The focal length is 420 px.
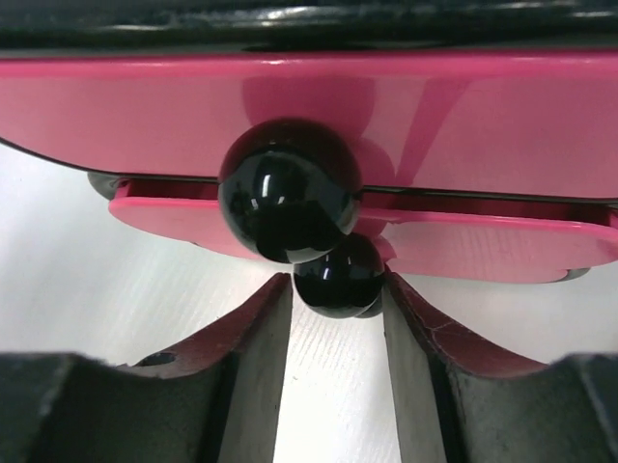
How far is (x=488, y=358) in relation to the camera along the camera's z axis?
71mm

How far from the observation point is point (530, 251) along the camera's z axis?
5.17 inches

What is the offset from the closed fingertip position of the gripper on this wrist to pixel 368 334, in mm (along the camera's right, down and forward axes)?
(23, 38, 73)

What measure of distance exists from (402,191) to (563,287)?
0.144 m

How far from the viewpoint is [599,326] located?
0.195 meters

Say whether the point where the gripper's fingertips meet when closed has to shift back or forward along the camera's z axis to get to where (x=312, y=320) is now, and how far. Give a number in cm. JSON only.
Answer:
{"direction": "forward", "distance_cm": 8.3}

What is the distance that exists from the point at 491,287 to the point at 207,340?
0.564 ft

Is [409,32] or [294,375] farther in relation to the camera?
[294,375]

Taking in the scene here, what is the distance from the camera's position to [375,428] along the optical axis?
0.208 m

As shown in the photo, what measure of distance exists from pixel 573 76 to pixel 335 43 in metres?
0.036

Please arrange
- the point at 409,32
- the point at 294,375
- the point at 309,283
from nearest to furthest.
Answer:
the point at 409,32 < the point at 309,283 < the point at 294,375

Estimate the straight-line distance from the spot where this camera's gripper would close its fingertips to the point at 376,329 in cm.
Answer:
8.5

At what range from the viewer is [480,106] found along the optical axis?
7.0cm

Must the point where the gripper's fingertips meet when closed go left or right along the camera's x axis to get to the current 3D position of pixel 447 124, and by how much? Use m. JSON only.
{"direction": "right", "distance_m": 0.017}

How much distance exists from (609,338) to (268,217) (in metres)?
0.199

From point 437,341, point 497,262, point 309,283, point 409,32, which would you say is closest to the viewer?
point 409,32

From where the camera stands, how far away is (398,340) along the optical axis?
102 mm

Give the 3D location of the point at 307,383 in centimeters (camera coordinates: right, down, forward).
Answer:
(0.0, 8.1, 22.3)

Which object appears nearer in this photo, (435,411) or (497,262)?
(435,411)

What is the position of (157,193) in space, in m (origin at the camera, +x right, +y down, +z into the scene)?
(-0.050, -0.013, 0.142)

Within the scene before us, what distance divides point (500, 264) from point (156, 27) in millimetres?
137

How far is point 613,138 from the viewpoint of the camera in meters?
0.071

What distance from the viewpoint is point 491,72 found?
0.203ft

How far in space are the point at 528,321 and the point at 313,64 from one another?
0.621ft

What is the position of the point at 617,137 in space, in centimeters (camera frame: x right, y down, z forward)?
(5.5, -1.7, 7.0)

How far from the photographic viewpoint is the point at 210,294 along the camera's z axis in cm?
25.2

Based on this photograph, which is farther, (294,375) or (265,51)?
(294,375)
